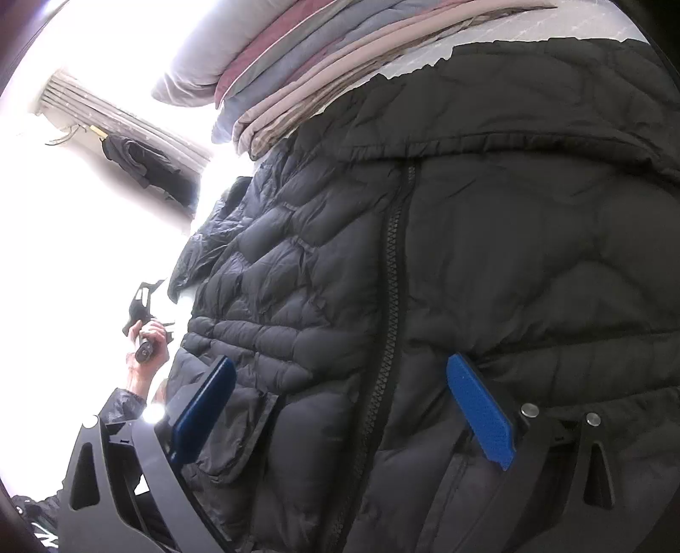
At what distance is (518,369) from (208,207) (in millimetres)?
882

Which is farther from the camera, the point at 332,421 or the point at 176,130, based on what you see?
the point at 176,130

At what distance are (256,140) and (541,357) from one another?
63.2 cm

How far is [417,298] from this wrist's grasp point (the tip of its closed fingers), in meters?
0.057

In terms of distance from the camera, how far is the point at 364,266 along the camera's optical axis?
0.594 ft

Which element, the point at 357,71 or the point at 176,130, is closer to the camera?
the point at 357,71

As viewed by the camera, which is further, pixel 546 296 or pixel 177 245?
pixel 177 245

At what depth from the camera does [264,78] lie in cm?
42.5

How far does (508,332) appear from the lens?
0.102 meters

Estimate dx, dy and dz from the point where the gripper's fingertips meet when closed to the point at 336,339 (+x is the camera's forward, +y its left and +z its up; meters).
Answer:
(0.040, 0.000, -0.002)

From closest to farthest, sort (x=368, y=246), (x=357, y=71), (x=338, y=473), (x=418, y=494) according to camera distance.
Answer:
(x=418, y=494), (x=338, y=473), (x=368, y=246), (x=357, y=71)

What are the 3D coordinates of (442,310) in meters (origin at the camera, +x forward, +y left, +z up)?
(0.133, -0.058, -0.016)

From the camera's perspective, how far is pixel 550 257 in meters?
0.100

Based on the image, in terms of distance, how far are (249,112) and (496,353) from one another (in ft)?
2.115

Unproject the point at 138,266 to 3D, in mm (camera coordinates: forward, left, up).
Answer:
(1262, 1197, 91)

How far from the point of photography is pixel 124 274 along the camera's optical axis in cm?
114.8

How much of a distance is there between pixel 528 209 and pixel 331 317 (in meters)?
0.148

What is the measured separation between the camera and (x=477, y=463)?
7.9 cm

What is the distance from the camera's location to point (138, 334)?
1.348ft

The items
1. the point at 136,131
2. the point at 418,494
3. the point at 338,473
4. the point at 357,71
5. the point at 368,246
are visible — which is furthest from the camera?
the point at 136,131

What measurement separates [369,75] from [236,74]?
0.944 feet

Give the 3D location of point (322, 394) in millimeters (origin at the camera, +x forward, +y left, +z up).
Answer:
(149, 8, -69)

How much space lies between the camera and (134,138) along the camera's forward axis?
132.2cm

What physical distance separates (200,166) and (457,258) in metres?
2.050

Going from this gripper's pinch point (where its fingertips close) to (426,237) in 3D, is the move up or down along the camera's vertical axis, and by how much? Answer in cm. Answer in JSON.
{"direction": "up", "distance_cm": 6.5}

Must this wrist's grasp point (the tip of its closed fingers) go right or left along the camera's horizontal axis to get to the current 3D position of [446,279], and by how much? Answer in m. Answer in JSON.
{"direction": "right", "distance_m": 0.062}

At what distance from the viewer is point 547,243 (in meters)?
0.104
